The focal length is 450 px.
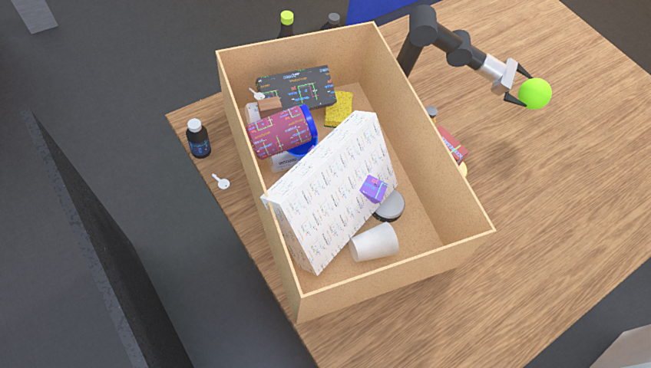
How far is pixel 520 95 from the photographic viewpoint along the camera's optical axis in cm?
118.1

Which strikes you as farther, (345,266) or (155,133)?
(155,133)

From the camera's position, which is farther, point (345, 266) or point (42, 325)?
point (42, 325)

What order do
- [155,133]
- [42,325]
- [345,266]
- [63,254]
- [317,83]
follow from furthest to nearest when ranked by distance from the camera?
1. [155,133]
2. [63,254]
3. [42,325]
4. [317,83]
5. [345,266]

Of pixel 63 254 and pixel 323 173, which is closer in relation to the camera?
pixel 323 173

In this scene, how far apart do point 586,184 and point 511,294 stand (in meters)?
0.417

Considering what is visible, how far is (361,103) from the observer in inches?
49.77

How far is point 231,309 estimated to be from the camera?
1.556 m

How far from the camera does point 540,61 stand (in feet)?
4.678

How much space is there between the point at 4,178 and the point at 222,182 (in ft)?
3.787

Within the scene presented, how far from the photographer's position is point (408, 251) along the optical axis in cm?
105.8

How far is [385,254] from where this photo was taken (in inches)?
39.25

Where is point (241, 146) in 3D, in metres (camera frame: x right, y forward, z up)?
(-0.196, 1.039, 0.087)

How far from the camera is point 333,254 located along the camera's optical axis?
37.74 inches

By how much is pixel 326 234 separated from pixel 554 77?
0.965 metres

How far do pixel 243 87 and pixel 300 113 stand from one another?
0.896 feet

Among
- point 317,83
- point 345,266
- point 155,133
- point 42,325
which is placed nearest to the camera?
point 345,266

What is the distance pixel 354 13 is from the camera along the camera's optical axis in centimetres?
222.7

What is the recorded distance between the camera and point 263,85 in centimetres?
107.2

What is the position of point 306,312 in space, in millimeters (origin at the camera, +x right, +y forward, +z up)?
(-37, 878, -254)

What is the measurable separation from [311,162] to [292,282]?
0.238 m

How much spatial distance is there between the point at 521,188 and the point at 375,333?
1.836 feet

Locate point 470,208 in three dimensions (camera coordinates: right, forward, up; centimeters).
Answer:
(30.0, 91.7, -5.1)
